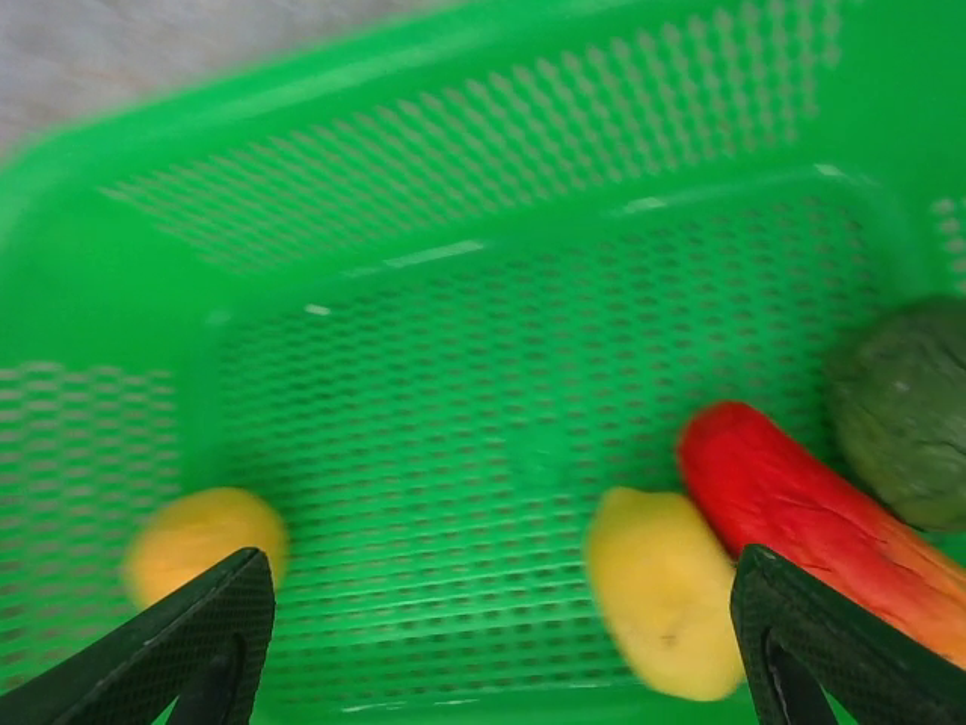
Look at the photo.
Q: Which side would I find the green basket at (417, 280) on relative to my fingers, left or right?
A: Left, that's it.
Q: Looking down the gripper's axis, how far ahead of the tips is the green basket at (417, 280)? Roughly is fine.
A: That'd be 18 centimeters.
